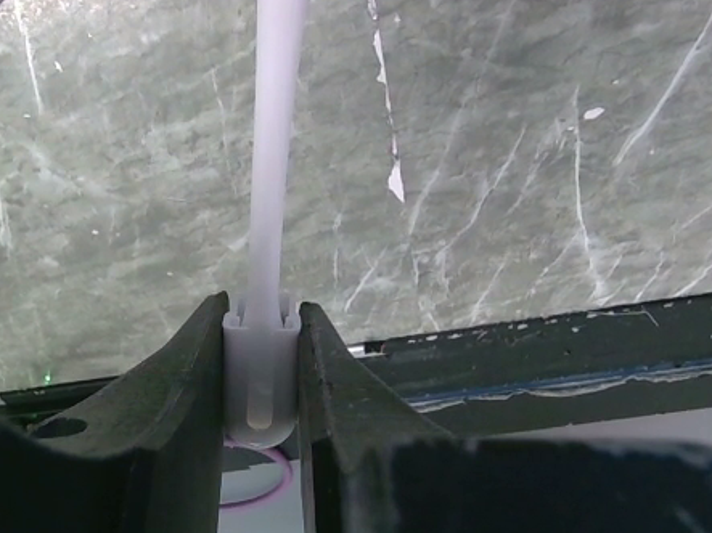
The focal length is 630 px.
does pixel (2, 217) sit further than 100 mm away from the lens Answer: Yes
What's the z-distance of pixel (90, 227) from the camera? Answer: 296 mm.
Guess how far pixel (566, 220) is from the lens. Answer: About 318 mm.
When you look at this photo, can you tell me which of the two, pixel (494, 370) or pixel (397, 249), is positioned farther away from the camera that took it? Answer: Pixel (494, 370) sits farther back.
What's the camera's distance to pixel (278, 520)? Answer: It's about 544 mm away.
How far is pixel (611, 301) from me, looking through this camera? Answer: Around 365 mm.
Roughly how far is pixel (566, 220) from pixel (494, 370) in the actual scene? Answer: Best guess: 123 mm.
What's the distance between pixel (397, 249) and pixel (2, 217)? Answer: Roughly 195 mm.
